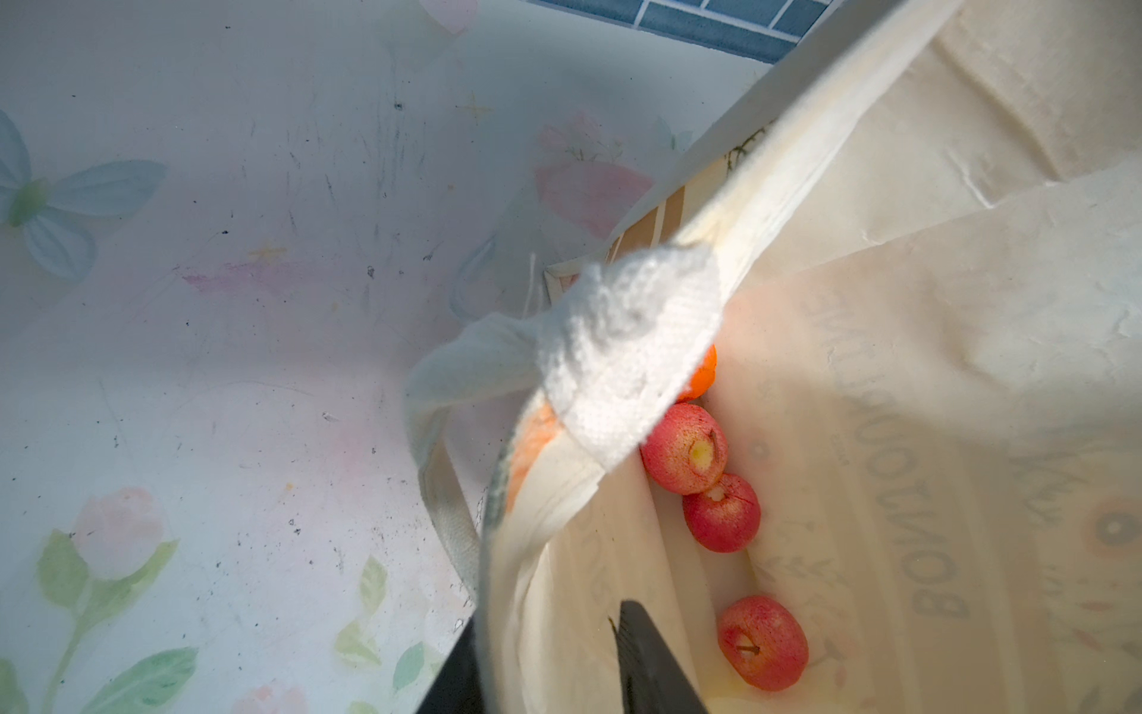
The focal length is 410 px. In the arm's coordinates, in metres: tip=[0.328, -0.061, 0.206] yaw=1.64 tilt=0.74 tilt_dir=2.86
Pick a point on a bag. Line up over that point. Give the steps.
Bag: at (922, 400)
Going straight down, the gripper lands at: (471, 524)
Offset right in the image: about 0.216 m
Offset up in the image: about 0.065 m
Image right, in the arm's axes = (cos(yaw), sin(yaw)) = (cos(1.64), sin(1.64)) = (-0.069, 0.998)
Image up, in the arm's axes = (-sin(yaw), cos(yaw)) = (-0.998, -0.069)
Move = offset right * image right + offset up * image up = 0.216 * (-0.069, 0.998) + 0.065 * (-0.998, -0.069) = (-0.080, 0.211) m
Goal = tip + move = (0.328, -0.061) + (-0.080, 0.211) = (0.248, 0.150) m
Length of the move = sqrt((-0.080)^2 + 0.211^2) = 0.226 m
Lined up already (within 0.02 m)? 0.226 >= 0.02, so no
